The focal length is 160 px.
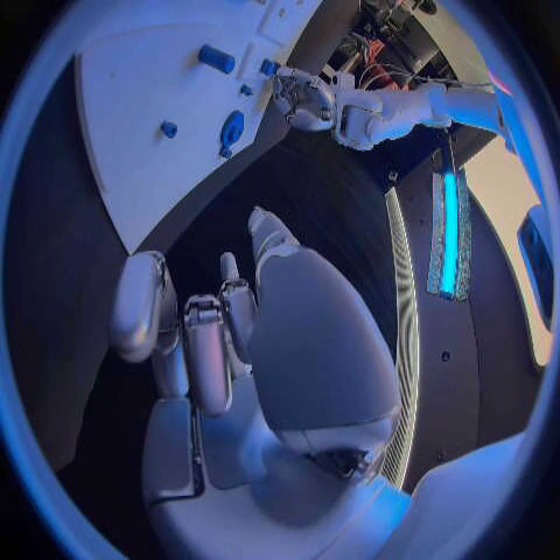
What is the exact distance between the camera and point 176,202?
240 mm

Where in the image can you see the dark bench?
(70,293)

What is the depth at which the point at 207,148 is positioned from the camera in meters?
0.225

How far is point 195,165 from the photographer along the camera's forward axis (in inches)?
8.85

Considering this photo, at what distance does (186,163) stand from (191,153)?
0.016 metres

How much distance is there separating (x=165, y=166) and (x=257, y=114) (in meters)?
0.263

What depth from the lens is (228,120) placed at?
21.8 centimetres

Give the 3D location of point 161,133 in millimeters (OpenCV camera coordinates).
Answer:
(-131, -134, 122)

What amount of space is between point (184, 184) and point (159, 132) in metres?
0.118

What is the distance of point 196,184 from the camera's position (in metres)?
0.270

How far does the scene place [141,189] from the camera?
0.467 ft

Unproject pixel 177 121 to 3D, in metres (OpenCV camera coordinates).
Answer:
(-0.118, -0.153, 0.131)

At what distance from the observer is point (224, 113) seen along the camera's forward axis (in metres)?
0.199

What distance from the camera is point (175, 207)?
250 millimetres

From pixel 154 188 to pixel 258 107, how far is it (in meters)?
0.275
